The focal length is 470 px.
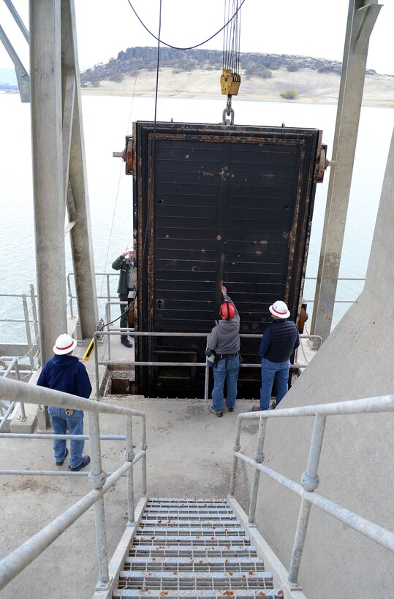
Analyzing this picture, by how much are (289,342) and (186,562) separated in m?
3.09

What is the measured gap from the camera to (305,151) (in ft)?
17.7

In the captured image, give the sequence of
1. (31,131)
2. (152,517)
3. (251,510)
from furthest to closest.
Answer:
(31,131) → (152,517) → (251,510)

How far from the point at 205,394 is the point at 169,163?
2.82m

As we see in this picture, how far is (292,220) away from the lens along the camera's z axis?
223 inches

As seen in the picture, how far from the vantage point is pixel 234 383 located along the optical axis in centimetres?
574

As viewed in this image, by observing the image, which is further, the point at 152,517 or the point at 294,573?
the point at 152,517

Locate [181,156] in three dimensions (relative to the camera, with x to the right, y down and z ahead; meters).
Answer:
(-0.17, -1.62, 5.38)

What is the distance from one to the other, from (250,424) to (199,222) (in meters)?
2.46

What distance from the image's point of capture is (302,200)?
5559 mm

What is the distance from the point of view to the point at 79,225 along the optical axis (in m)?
7.52

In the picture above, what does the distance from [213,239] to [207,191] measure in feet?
1.92

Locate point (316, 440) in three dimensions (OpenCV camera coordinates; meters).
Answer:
(0.41, 0.49, 1.64)

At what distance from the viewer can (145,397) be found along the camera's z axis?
6277 mm

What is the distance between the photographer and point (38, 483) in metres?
4.38

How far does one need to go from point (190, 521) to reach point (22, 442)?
8.02 feet

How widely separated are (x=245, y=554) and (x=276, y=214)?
3.87 meters

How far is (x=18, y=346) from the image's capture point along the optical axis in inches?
445

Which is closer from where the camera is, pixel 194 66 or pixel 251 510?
pixel 251 510

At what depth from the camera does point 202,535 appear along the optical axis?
3.09 metres

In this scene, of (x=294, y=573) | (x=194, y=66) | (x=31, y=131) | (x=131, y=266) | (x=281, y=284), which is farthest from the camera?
(x=194, y=66)

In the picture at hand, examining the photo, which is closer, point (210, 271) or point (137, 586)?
point (137, 586)

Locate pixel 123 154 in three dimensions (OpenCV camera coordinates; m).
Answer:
(-0.83, -1.66, 5.41)
